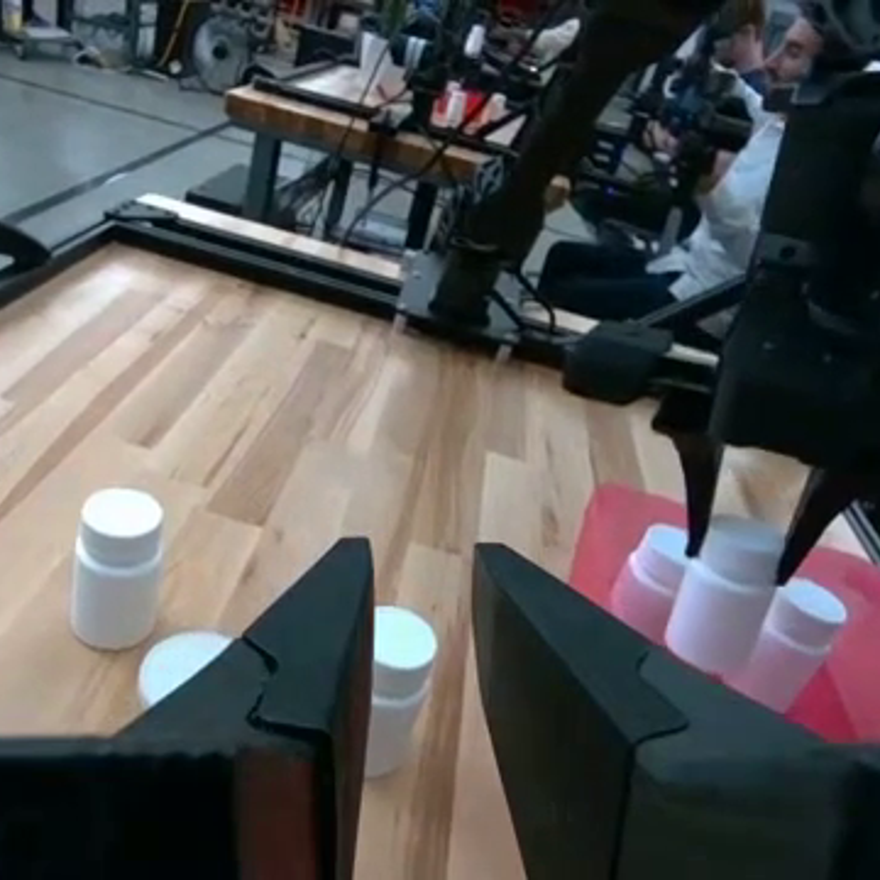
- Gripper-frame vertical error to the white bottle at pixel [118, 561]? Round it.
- down by 11 centimetres
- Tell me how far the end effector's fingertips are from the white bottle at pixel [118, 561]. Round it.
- roughly 27 centimetres
